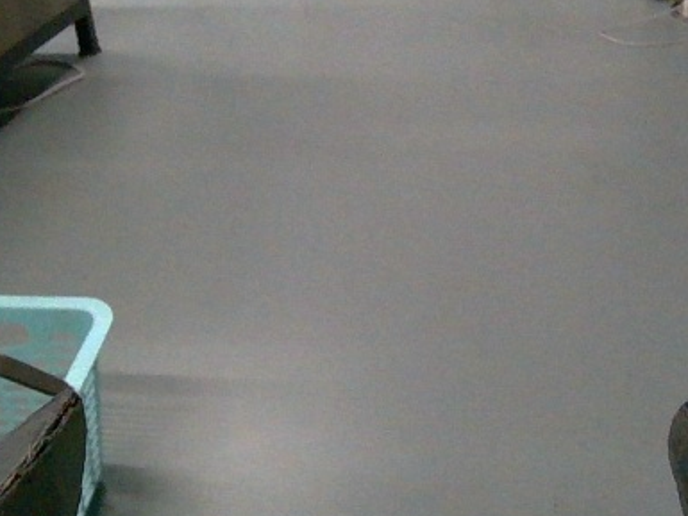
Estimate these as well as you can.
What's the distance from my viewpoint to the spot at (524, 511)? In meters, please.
0.708 meters
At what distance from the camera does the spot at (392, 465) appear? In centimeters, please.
75.7 centimeters
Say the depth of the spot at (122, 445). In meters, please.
0.778 meters
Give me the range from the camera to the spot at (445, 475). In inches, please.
29.5 inches
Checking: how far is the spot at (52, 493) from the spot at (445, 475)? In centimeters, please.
70.6 centimeters
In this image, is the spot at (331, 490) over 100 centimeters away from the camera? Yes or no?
No
